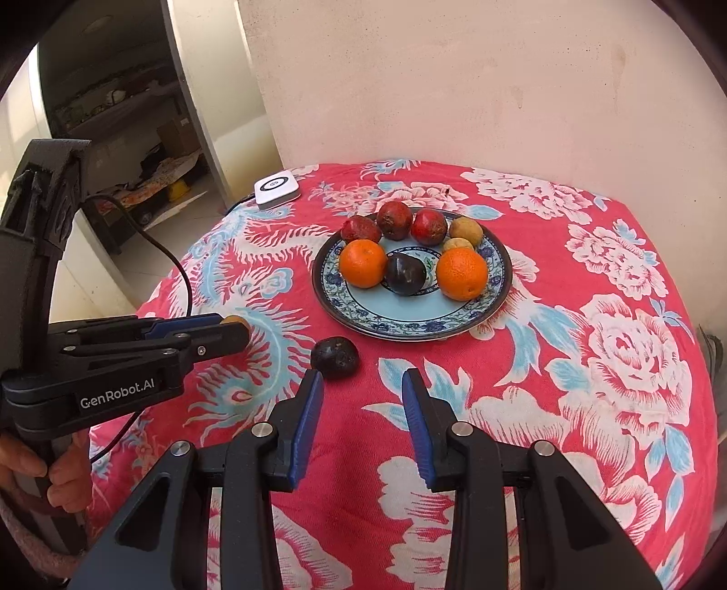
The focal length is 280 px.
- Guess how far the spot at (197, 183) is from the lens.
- 239.9 cm
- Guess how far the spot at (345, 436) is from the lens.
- 13.6 cm
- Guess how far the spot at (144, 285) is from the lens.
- 132.5 cm
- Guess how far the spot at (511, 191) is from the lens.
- 28.3 cm
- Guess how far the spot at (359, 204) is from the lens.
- 29.8 cm
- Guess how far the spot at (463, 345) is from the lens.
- 16.2 cm
